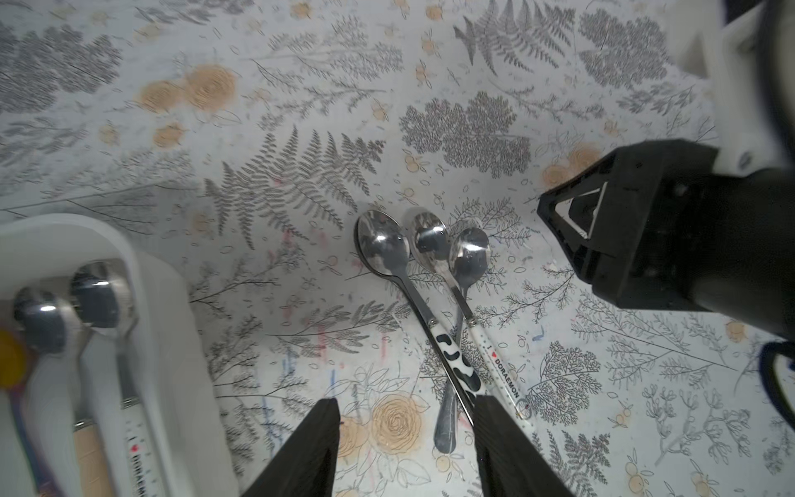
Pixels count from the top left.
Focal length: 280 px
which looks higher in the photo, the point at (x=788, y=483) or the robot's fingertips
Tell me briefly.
In the photo, the robot's fingertips appear higher than the point at (x=788, y=483).
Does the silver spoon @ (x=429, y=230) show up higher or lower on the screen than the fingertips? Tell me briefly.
The silver spoon @ (x=429, y=230) is higher in the shot.
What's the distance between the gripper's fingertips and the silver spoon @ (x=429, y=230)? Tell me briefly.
Looks like 150 millimetres.
